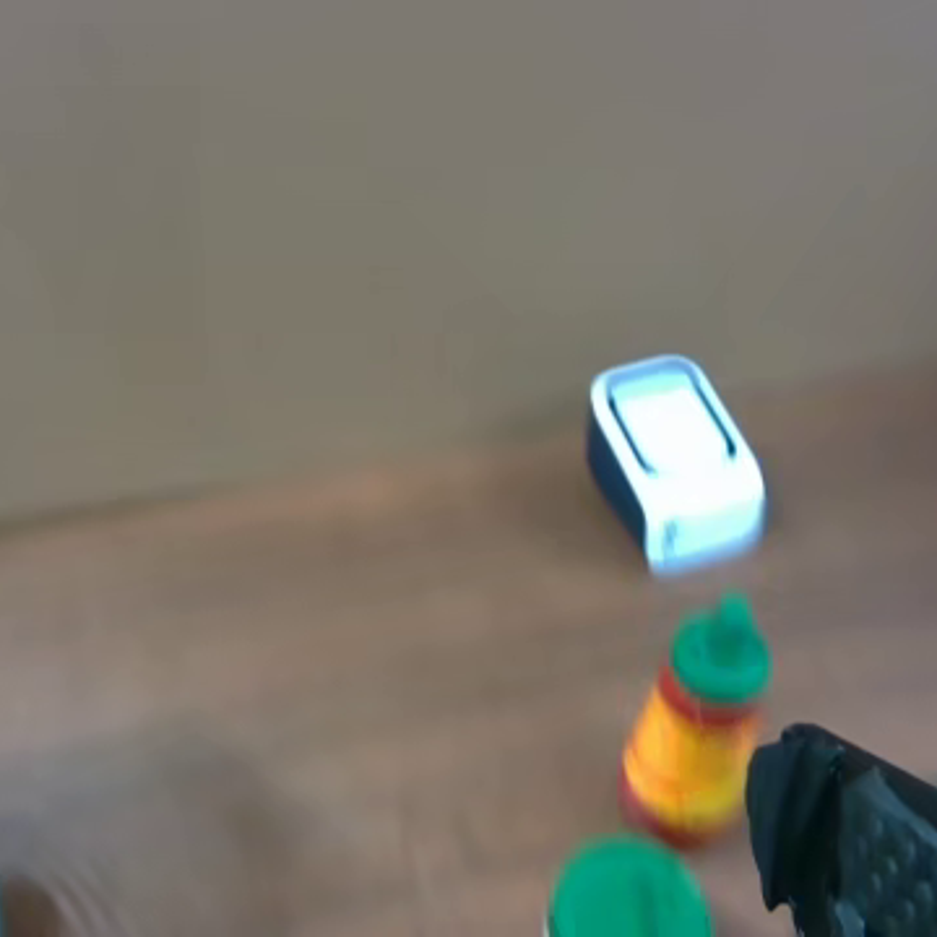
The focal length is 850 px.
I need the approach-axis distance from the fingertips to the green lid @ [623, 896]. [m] 0.172 m.
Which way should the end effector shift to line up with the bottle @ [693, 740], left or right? Right.
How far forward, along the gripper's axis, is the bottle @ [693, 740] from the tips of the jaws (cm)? 21.8 cm.
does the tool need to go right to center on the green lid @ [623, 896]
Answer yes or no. Yes.
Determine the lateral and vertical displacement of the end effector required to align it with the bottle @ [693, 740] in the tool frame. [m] Right: 0.147 m; down: 0.205 m.
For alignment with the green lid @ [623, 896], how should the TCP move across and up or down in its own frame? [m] Right: 0.109 m; down: 0.249 m.
